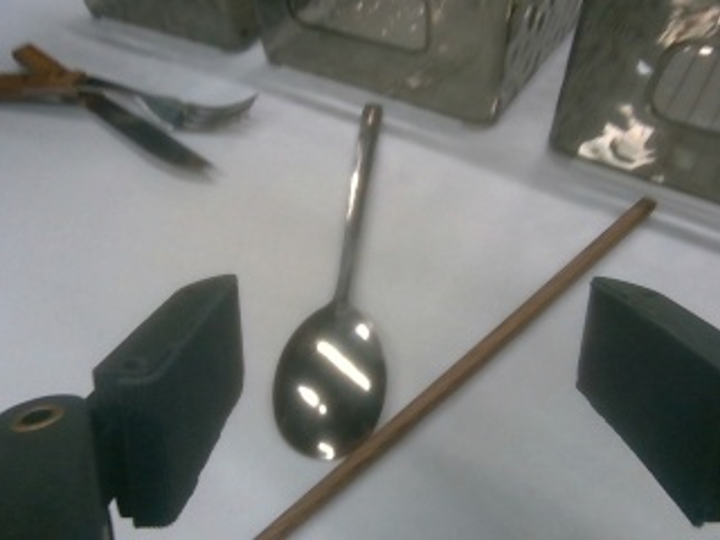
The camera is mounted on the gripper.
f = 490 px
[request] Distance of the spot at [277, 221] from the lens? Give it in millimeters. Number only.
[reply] 214
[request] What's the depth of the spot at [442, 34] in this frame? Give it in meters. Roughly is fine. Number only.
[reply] 0.21
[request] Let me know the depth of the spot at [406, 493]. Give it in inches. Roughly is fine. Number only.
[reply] 6
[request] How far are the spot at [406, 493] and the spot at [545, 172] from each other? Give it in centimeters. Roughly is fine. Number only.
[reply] 15
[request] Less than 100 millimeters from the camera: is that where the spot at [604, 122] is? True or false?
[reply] false
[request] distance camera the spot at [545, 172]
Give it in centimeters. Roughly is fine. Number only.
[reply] 22
